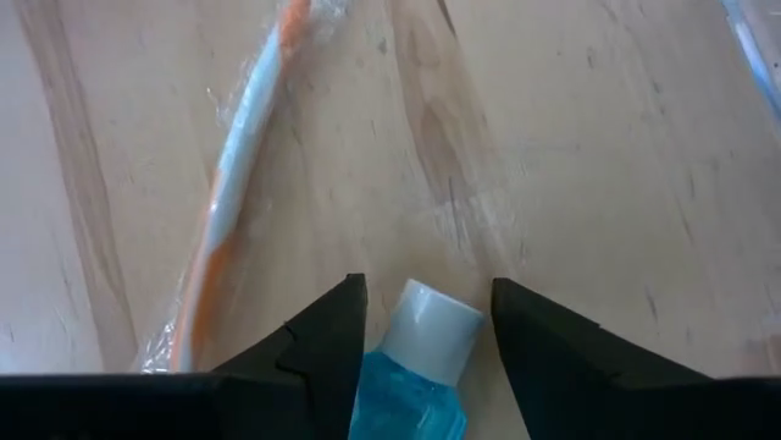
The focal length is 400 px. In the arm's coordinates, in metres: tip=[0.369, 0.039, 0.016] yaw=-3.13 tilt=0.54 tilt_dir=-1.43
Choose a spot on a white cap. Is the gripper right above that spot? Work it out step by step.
White cap: at (427, 344)
Spot straight below the gripper: (430, 293)
Offset right in the picture ≈ -0.001 m
Offset up in the picture ≈ -0.013 m
Picture right, in the arm's axes = (cos(yaw), sin(yaw)) = (cos(-3.13), sin(-3.13)) = (-1.000, -0.012)
Picture up, in the arm's axes = (-sin(yaw), cos(yaw)) = (0.012, -1.000)
Move = offset right × picture right + offset up × picture up = -0.001 × (-1.000, -0.012) + (-0.013) × (0.012, -1.000) = (0.001, 0.013) m
Target = tip + move = (0.369, 0.039) + (0.001, 0.013) = (0.370, 0.052) m
Length of the move = √(0.001² + 0.013²) = 0.013 m
Lined up (within 0.02 m)? 0.013 < 0.02, so yes
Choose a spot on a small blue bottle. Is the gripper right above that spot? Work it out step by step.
Small blue bottle: at (408, 407)
Spot straight below the gripper: (430, 293)
Offset right in the picture ≈ -0.006 m
Offset up in the picture ≈ -0.030 m
Picture right, in the arm's axes = (cos(yaw), sin(yaw)) = (cos(-3.13), sin(-3.13)) = (-1.000, -0.012)
Picture up, in the arm's axes = (-sin(yaw), cos(yaw)) = (0.012, -1.000)
Move = offset right × picture right + offset up × picture up = -0.006 × (-1.000, -0.012) + (-0.030) × (0.012, -1.000) = (0.006, 0.030) m
Target = tip + move = (0.369, 0.039) + (0.006, 0.030) = (0.375, 0.069) m
Length of the move = √(0.006² + 0.030²) = 0.031 m
Lined up (within 0.02 m)? 0.031 ≥ 0.02, so no
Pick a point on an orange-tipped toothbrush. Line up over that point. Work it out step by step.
Orange-tipped toothbrush: at (253, 111)
Spot straight below the gripper: (430, 293)
Offset right in the picture ≈ -0.050 m
Offset up in the picture ≈ 0.052 m
Picture right, in the arm's axes = (cos(yaw), sin(yaw)) = (cos(-3.13), sin(-3.13)) = (-1.000, -0.012)
Picture up, in the arm's axes = (-sin(yaw), cos(yaw)) = (0.012, -1.000)
Move = offset right × picture right + offset up × picture up = -0.050 × (-1.000, -0.012) + 0.052 × (0.012, -1.000) = (0.051, -0.051) m
Target = tip + move = (0.369, 0.039) + (0.051, -0.051) = (0.420, -0.012) m
Length of the move = √(0.051² + (-0.051)²) = 0.072 m
Lined up already (within 0.02 m)? 0.072 ≥ 0.02, so no
